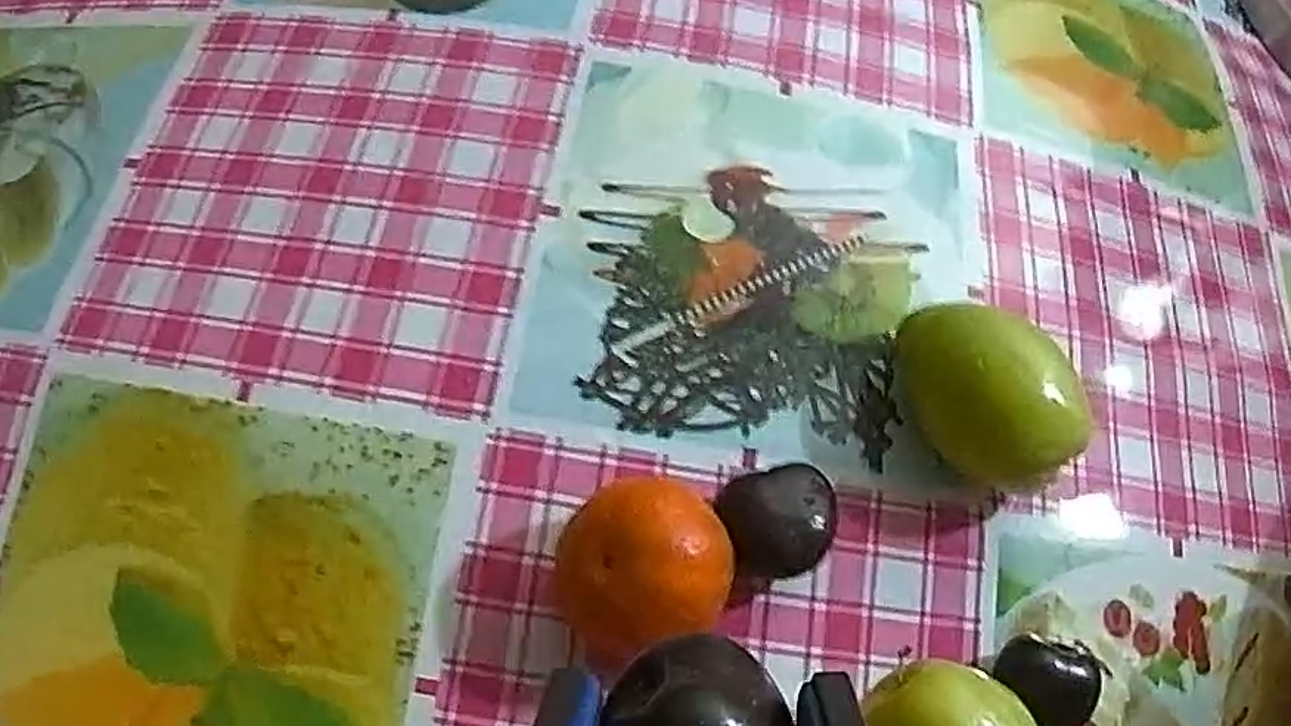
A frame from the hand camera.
**If a cloth is pulled across the picture starting from the left edge, which gets covered first: the tangerine at (644, 552) or the green fruit at (987, 385)?**
the tangerine

**In a Cartesian frame with y pointing up over the image, would subtracting the y of the green fruit at (987, 385) from the y of the tangerine at (644, 552) give a positive or negative number?**
negative

**Facing the lens head-on, would the green fruit at (987, 385) be off to your right or left?**
left

